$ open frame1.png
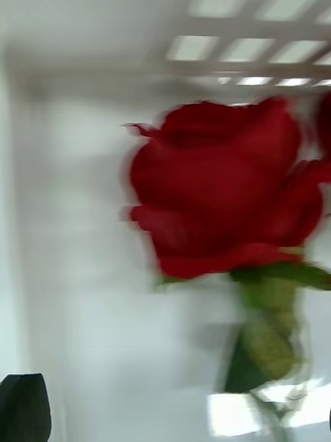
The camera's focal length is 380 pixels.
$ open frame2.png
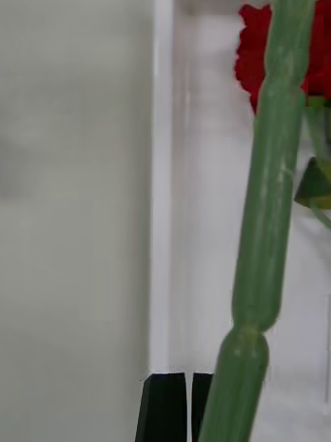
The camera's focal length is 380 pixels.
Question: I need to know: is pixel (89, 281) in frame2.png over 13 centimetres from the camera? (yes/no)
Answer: Yes.

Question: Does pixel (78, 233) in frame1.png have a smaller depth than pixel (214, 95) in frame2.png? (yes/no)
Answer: Yes.

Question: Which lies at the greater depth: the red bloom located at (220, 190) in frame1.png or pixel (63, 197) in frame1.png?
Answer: pixel (63, 197) in frame1.png

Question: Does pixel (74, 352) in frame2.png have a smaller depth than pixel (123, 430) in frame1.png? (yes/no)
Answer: No.

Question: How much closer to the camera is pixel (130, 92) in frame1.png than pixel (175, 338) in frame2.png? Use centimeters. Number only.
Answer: 9.1

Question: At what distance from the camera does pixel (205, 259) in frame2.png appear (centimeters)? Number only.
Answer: 27.0

